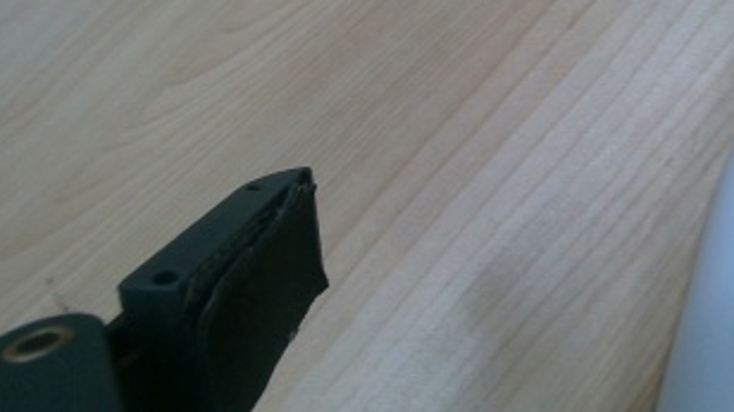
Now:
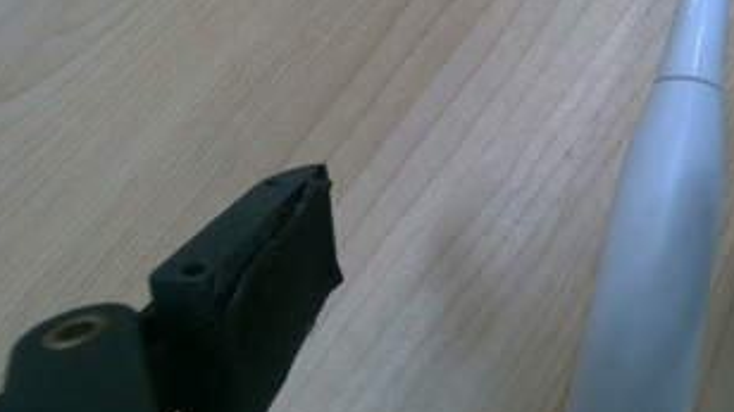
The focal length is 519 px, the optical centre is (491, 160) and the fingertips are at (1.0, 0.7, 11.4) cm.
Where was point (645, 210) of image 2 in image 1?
out of view
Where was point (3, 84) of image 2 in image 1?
[178, 70]
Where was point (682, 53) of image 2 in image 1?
out of view
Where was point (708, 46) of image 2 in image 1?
out of view
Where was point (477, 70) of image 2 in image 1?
[592, 86]
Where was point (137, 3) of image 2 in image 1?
[295, 10]
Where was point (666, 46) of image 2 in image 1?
out of view
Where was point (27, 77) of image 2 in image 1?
[198, 65]
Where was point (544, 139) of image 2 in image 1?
[648, 148]
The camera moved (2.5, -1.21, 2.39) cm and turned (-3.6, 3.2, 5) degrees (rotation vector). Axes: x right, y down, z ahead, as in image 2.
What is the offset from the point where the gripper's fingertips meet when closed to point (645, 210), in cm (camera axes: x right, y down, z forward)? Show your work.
Same point in image 1: out of view, so can't triangulate
Depth ≈ 11.3 cm
Right of the camera = (x - centre x) · depth / focal length = (645 - 491) · 11.3 / 519 = 3.4 cm
Down from the camera = (y - centre y) · depth / focal length = (210 - 160) · 11.3 / 519 = 1.1 cm
Offset = (right, down, depth) - fingertips = (3.4, 1.1, 11.3) - (1.0, 0.7, 11.4) = (2.4, 0.4, -0.1) cm
Between the fingers? maybe
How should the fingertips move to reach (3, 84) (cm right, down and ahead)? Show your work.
Same point in image 1: (178, 70)
Lens distortion: small
With the camera's turn undone = (178, 70) rotated by (3.6, -3.2, -5) degrees = (125, 62)
Parallax in x = 125 - 3 = 122 px
Pixels from centre = 125 - 491 = -366 px
Depth = (focal length · move right - pixels from centre · move ahead) / parallax = (519 · 2.5 - (-366) · 2.39) / 122 = (1297.5 - (-874.74)) / 122 = 2172.24 / 122 = 17.8 cm
Right of the camera ≈ -16.9 cm
Down from the camera ≈ -2.6 cm
Offset = (right, down, depth) - fingertips = (-16.9, -2.6, 17.8) - (1.0, 0.7, 11.4) = (-17.9, -3.3, 6.4) cm
Between the fingers? no
